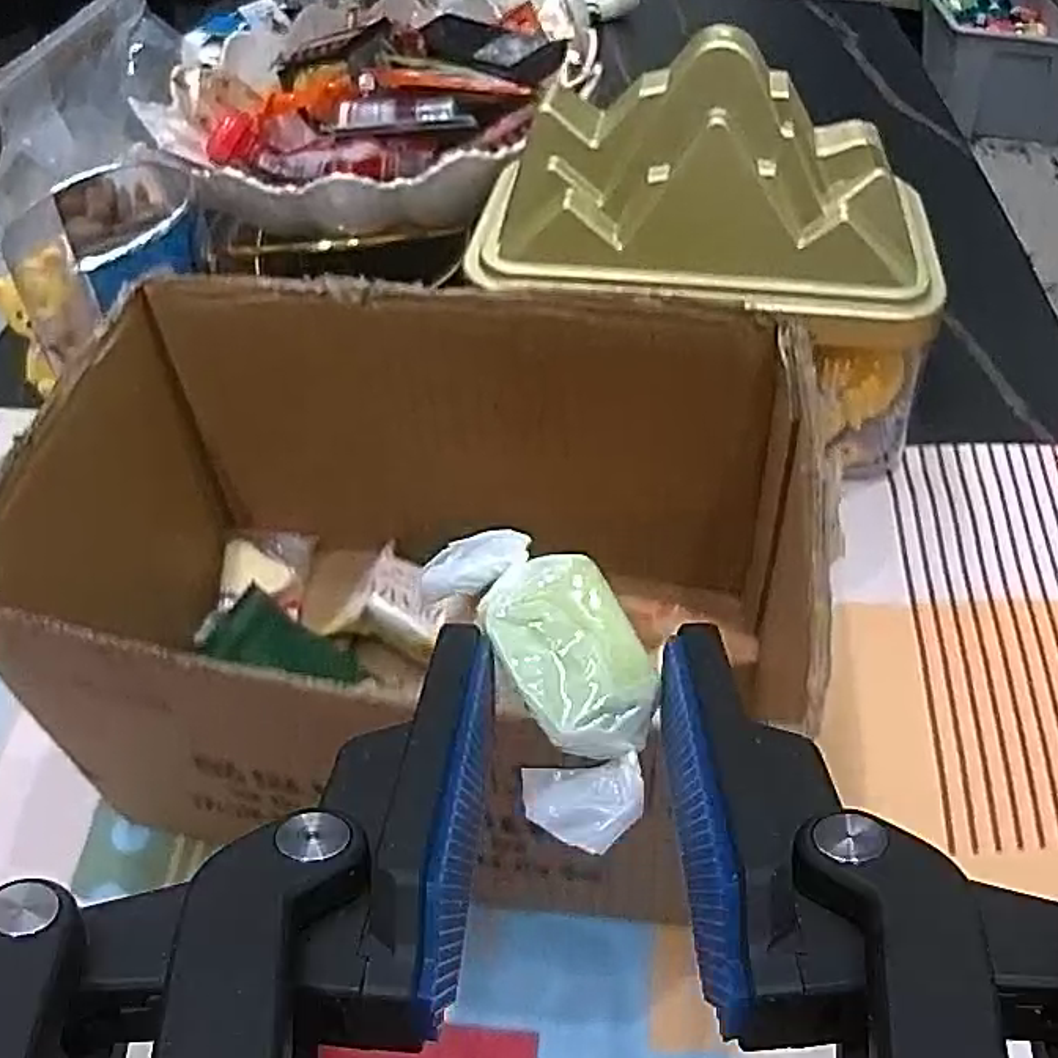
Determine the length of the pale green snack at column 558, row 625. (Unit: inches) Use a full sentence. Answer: The estimated length of the pale green snack at column 558, row 625 is 1.1 inches.
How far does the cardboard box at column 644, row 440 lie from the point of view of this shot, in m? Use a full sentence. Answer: The z-distance from the camera to the cardboard box at column 644, row 440 is 0.341 meters.
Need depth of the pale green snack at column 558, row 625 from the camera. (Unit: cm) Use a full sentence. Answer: The pale green snack at column 558, row 625 lies at roughly 12.1 centimeters from the camera.
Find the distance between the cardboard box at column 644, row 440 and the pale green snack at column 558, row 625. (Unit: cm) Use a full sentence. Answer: The straight-line distance between the cardboard box at column 644, row 440 and the pale green snack at column 558, row 625 is 22.1 centimeters.
